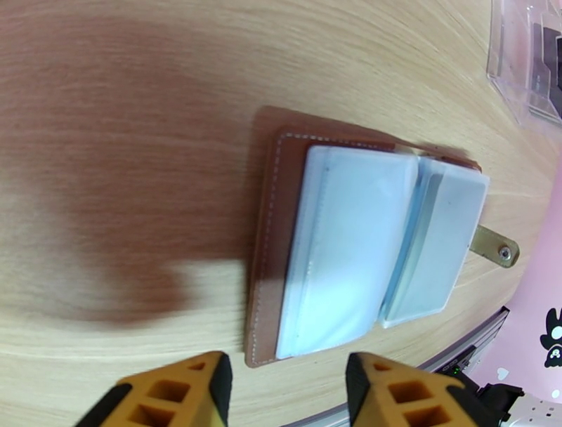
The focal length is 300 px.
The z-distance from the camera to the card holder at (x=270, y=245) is 10.1 cm.
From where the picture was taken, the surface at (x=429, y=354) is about 26.3 cm away.
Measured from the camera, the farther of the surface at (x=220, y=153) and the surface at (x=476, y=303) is the surface at (x=476, y=303).
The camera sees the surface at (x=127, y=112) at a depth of 7.1 cm.
